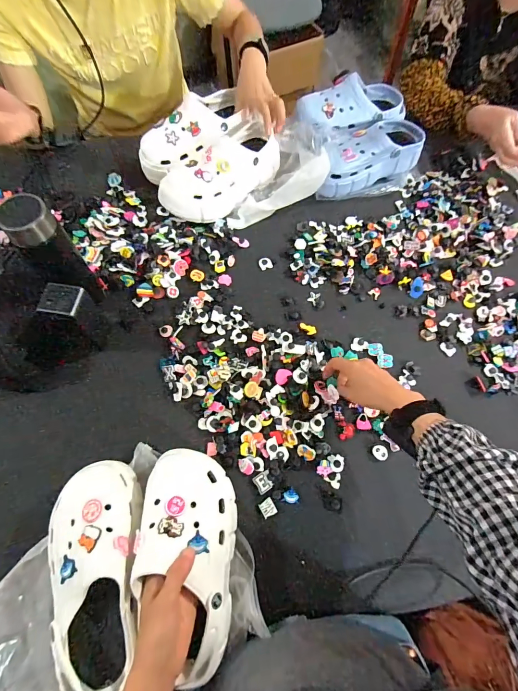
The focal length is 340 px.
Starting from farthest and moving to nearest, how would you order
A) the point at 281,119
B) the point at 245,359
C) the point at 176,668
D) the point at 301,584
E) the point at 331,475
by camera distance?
the point at 281,119
the point at 245,359
the point at 331,475
the point at 301,584
the point at 176,668

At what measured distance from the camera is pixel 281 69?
180.1cm

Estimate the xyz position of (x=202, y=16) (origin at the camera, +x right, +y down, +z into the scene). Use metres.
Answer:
(-0.116, -0.678, 0.697)

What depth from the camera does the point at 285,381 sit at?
1.857 ft

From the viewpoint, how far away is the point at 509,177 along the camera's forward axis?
75.8cm

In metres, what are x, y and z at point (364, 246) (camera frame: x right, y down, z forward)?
(0.208, -0.194, 0.666)

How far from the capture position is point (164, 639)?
34.1 centimetres

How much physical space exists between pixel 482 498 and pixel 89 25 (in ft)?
3.309

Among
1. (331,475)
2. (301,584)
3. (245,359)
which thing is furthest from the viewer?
(245,359)

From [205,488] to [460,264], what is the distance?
629 millimetres

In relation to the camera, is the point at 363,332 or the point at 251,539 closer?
the point at 251,539

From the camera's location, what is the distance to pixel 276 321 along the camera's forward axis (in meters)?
0.610

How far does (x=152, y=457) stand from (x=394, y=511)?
0.368 m

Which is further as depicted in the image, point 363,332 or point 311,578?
point 363,332

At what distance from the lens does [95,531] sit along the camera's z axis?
15.48 inches

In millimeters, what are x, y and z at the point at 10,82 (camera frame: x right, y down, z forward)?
(-512, -542, 698)

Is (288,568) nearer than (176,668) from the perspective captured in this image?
No

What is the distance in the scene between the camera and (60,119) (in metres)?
0.862

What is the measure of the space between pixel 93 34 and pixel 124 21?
69 mm

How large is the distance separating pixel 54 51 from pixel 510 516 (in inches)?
41.66

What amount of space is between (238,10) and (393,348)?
757mm

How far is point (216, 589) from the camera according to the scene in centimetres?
39.1

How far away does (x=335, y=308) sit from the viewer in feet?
2.060
